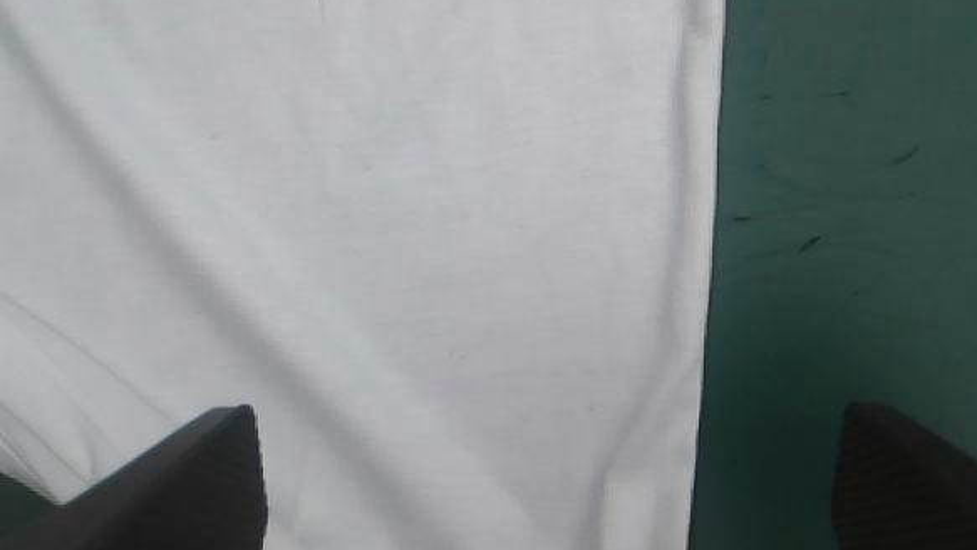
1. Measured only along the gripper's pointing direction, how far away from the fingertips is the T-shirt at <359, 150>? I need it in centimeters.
15.1 cm.
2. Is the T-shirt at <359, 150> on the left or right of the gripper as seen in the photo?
Hmm, left.
